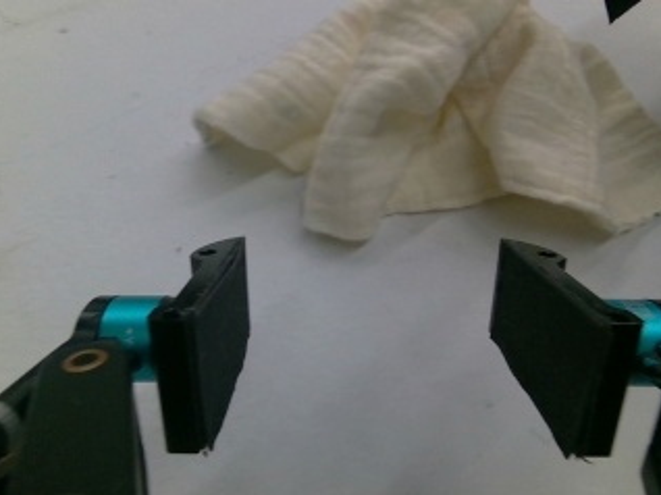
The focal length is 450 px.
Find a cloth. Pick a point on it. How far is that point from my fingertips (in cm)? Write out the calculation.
Where the fingertips would meet: at (367, 279), depth ≈ 11.4 cm
Cloth: at (470, 115), depth ≈ 21.0 cm
Ahead = object depth − fingertip depth = 21.0 − 11.4 = 9.6 cm
Right of the fingertips ≈ 5.7 cm
Down from the fingertips ≈ -7.0 cm
Total distance = √(ahead² + right² + down²) = √(9.6² + 5.7² + (-7.0)²) = 13.2 cm
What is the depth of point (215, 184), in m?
0.207
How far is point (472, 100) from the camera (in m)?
0.211
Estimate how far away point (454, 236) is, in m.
0.188
